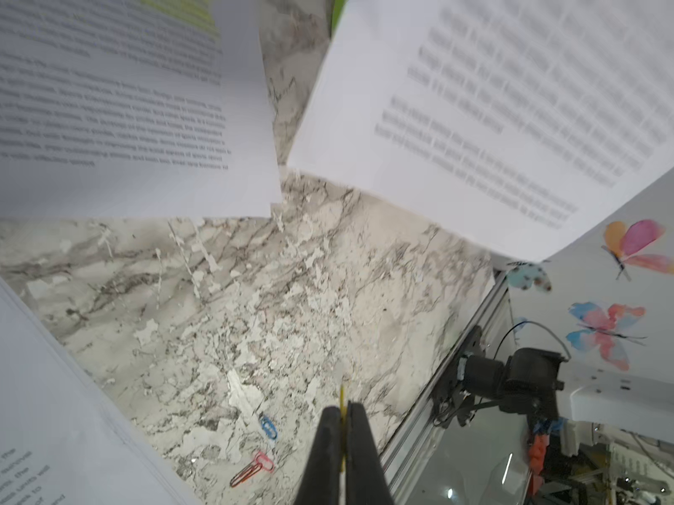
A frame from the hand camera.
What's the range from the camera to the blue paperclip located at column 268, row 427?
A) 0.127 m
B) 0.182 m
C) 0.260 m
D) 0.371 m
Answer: C
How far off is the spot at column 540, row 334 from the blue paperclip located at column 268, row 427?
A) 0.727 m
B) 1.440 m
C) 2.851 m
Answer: A
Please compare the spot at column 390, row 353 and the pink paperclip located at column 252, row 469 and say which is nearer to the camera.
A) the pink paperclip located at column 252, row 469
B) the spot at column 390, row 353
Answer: A
